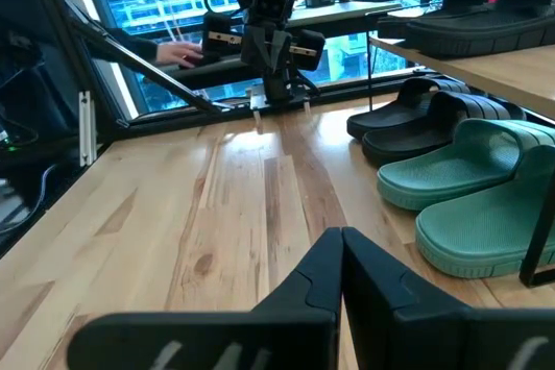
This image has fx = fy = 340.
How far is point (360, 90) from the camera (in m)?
0.73
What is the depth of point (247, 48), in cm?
50.3
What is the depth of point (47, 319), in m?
0.30
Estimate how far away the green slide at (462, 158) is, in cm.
36.4
